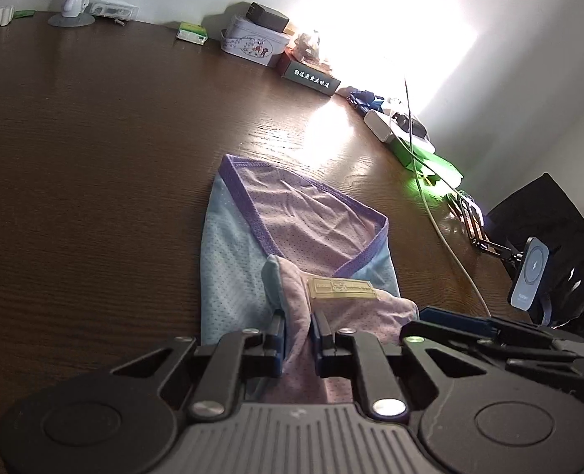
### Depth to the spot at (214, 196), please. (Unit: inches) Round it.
about 8 inches

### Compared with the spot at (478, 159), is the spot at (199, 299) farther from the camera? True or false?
false

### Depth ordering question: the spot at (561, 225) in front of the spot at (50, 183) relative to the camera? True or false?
false

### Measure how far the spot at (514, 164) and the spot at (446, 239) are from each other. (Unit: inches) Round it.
about 34 inches

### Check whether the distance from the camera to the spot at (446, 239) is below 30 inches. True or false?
true

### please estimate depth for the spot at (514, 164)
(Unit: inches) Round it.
about 36 inches

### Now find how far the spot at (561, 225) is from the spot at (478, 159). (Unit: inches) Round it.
about 14 inches

